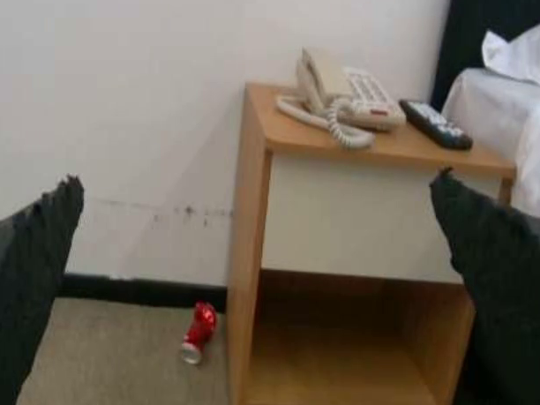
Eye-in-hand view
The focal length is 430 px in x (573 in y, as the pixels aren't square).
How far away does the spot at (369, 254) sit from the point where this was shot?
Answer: 73.9 cm.
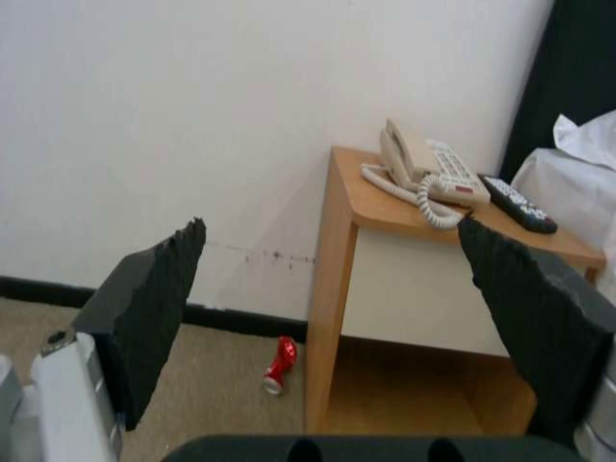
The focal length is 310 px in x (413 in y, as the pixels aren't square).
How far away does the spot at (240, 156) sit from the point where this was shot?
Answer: 75.4 cm.
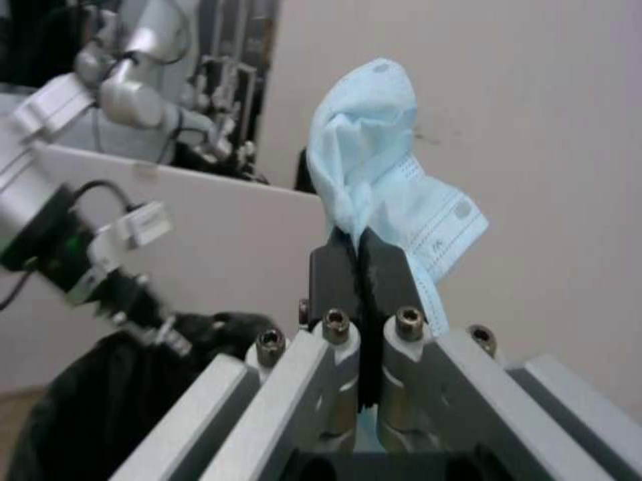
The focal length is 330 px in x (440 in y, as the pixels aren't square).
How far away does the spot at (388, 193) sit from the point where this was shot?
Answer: 14.4 cm.
